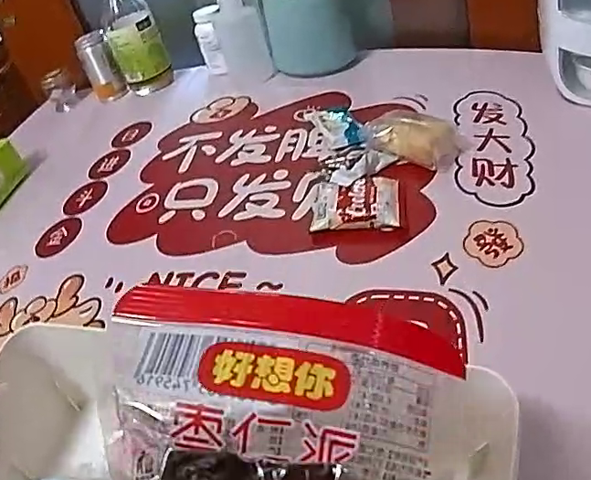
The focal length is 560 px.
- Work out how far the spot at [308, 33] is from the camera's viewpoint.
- Approx. 682 millimetres
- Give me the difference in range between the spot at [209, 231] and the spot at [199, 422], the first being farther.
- Approx. 401 millimetres
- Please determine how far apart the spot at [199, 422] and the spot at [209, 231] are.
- Approx. 408 millimetres
